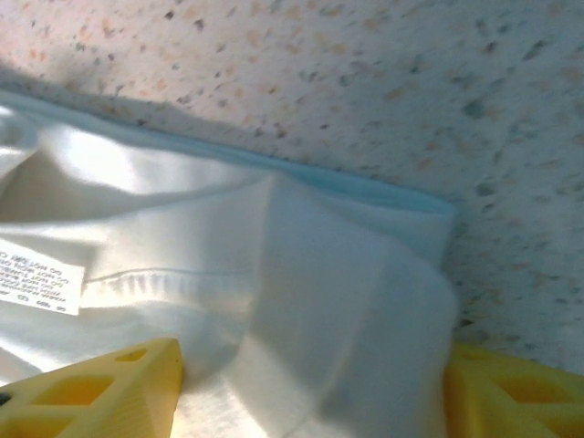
Give the depth of the small printed label at pixel (37, 286) relative to the camera.
A: 24 millimetres B: 101 millimetres C: 50 millimetres D: 205 millimetres
Answer: B
Compute the depth of pixel (491, 249) in camera coordinates.
A: 42 millimetres B: 81 millimetres
Answer: B
i need the depth for pixel (454, 35)
A: 142 millimetres B: 71 millimetres
Answer: B
So how far away from us is pixel (525, 325) in this picture?
A: 41 millimetres B: 83 millimetres C: 169 millimetres D: 342 millimetres
Answer: B
Find the depth of pixel (155, 270).
A: 45 millimetres B: 97 millimetres
Answer: B
How far is it from the small printed label at pixel (37, 286) over to pixel (76, 287)?
A: 24 millimetres B: 101 millimetres C: 49 millimetres D: 11 millimetres
Answer: D
Can you tell how far pixel (76, 287) is from the camera?
A: 46 millimetres B: 101 millimetres
Answer: B
